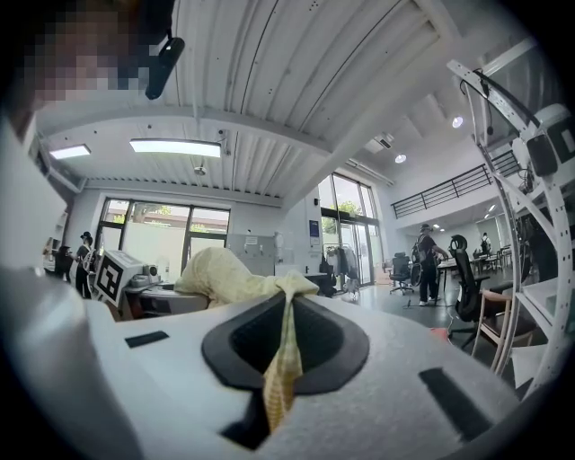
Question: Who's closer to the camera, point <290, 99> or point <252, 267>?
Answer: point <290, 99>

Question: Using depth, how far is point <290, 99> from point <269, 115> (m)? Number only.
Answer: 0.32

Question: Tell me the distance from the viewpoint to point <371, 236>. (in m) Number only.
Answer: 5.24

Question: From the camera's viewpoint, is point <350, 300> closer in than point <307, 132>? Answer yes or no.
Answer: No.

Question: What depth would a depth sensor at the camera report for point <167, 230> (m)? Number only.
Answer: 2.45

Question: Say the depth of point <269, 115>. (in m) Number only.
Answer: 1.31

